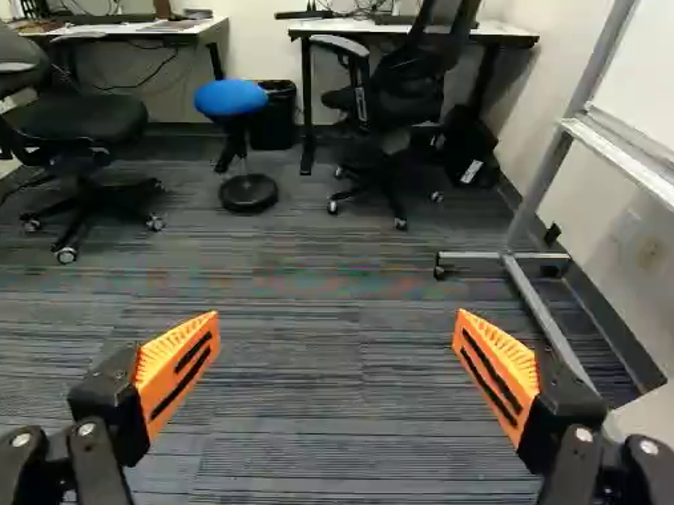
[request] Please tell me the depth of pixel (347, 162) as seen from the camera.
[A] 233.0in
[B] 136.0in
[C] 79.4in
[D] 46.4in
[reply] C
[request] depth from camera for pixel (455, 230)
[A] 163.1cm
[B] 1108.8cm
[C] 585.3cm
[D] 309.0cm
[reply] A
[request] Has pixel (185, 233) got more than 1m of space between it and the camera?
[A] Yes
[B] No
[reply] A
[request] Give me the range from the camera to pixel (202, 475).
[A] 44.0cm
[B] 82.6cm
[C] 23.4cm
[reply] B
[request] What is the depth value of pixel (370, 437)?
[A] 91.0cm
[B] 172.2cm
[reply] A
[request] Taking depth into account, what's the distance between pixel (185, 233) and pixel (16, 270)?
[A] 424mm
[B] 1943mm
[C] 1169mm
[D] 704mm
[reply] D
